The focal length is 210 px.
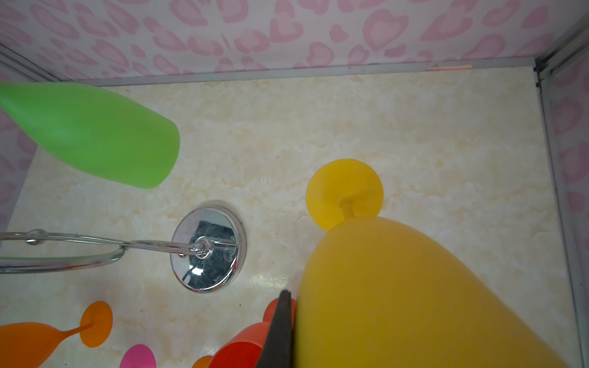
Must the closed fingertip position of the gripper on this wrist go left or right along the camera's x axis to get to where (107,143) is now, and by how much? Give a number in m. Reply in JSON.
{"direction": "left", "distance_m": 0.158}

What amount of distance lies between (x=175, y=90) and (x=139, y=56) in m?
0.108

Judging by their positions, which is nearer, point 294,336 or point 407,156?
point 294,336

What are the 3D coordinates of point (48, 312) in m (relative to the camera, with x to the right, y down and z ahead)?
(-0.510, 0.250, 0.430)

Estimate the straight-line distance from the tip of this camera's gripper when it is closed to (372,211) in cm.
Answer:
13.8

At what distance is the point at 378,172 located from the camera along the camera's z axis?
366 millimetres

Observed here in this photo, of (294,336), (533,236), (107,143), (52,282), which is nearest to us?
(294,336)

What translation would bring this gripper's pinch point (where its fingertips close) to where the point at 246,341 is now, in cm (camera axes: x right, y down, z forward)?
(-4.3, 8.7, 9.9)

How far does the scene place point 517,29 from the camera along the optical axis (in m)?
0.337

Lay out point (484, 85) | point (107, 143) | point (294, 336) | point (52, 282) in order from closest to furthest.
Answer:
point (294, 336), point (107, 143), point (484, 85), point (52, 282)

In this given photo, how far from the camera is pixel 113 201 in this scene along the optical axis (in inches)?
18.19

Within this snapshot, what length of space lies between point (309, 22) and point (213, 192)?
34.8cm

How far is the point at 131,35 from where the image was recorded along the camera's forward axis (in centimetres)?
43.6

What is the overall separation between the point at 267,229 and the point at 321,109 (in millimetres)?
245

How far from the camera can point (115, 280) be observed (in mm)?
418

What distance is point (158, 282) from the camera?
15.70 inches

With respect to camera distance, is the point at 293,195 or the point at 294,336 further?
the point at 293,195

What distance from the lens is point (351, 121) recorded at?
1.301 feet

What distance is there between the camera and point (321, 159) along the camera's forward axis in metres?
0.391

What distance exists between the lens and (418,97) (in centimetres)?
38.2

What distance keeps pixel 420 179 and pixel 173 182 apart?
481mm

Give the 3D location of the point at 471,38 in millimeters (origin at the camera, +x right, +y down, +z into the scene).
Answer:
(312, -240, 360)

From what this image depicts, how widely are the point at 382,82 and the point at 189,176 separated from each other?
0.433m

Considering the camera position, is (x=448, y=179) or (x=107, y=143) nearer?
(x=107, y=143)

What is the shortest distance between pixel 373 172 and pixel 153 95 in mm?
560

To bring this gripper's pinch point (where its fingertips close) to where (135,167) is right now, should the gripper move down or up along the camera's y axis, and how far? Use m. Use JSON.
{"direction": "up", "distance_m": 0.066}

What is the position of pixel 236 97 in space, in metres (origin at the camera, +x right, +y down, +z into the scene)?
(-0.125, -0.184, 0.460)
